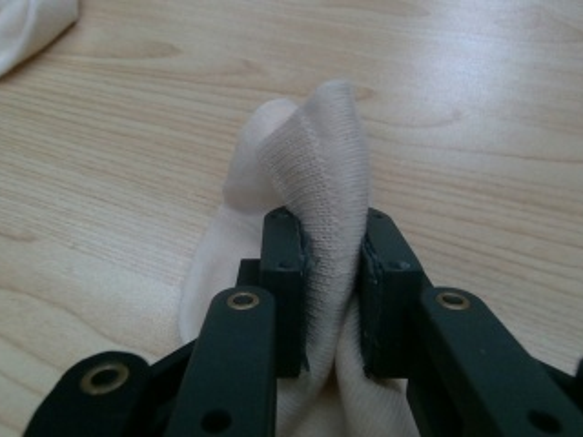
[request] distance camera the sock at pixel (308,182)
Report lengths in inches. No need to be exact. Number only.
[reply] 3
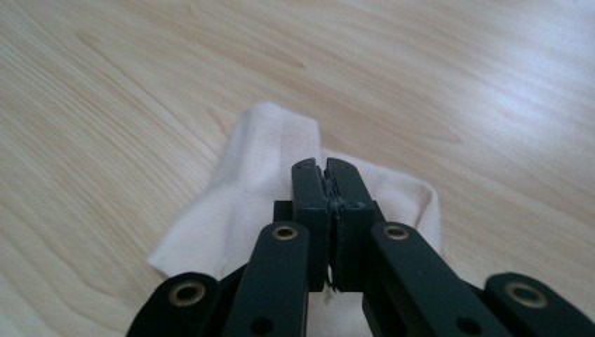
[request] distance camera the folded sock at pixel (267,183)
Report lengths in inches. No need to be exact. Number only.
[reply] 5
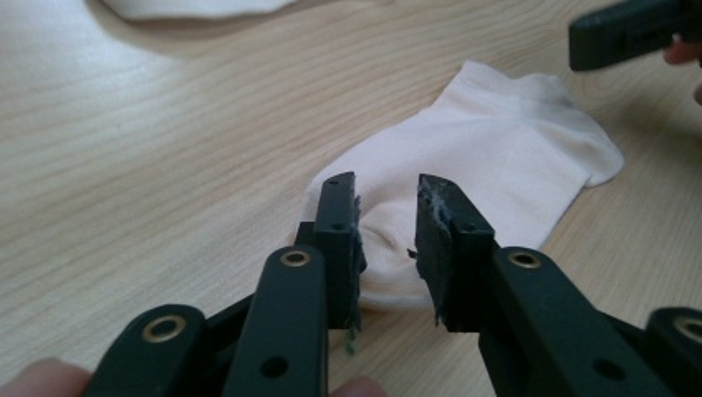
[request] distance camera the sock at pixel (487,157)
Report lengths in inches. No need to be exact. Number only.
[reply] 6
